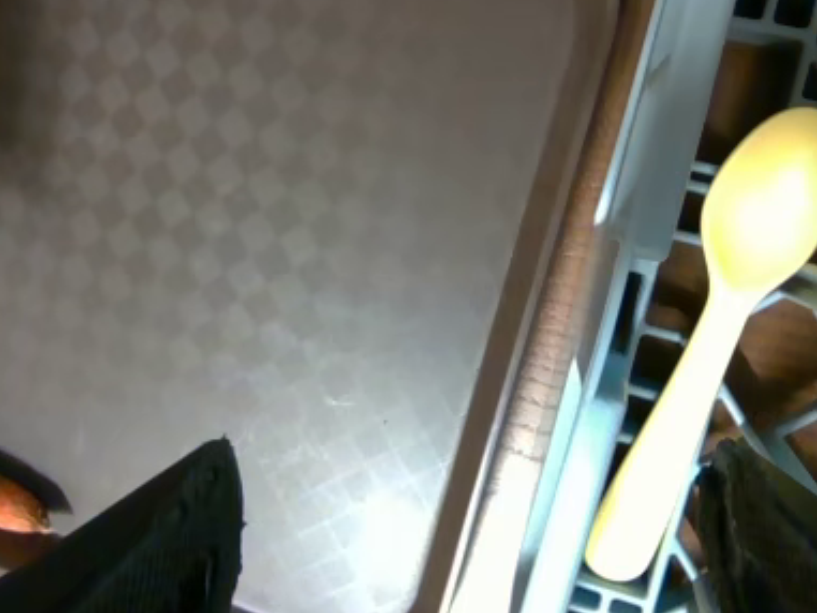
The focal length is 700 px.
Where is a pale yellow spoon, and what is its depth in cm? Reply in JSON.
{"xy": [777, 185], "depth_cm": 18.3}
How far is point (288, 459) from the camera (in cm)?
26.1
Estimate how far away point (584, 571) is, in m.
0.226
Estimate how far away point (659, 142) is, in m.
0.135
